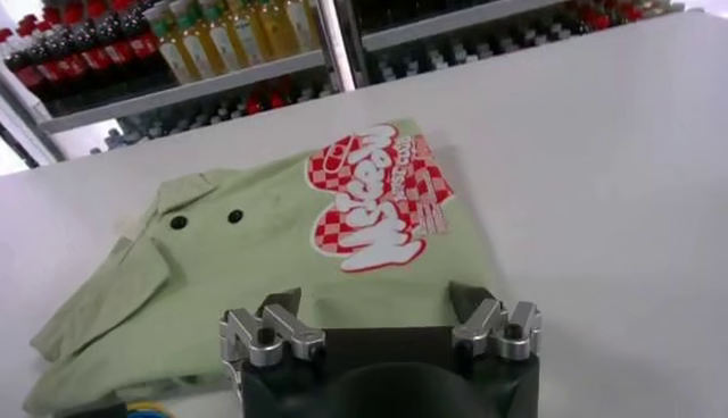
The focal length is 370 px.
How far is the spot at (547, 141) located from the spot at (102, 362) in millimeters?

377

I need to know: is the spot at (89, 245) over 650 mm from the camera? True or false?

false

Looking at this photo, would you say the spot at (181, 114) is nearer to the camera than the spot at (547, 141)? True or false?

false

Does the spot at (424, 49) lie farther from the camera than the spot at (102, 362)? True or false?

true

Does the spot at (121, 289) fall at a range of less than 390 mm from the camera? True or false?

true

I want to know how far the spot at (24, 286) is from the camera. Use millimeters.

344

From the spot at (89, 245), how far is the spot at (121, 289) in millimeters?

135

